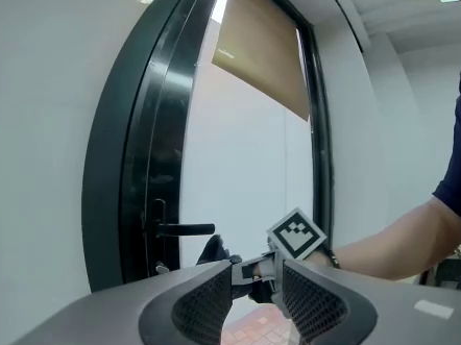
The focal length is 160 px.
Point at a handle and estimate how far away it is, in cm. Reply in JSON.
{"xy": [186, 229], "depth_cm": 29.3}
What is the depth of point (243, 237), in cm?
48.3
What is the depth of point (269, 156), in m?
0.577
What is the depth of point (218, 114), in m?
0.423
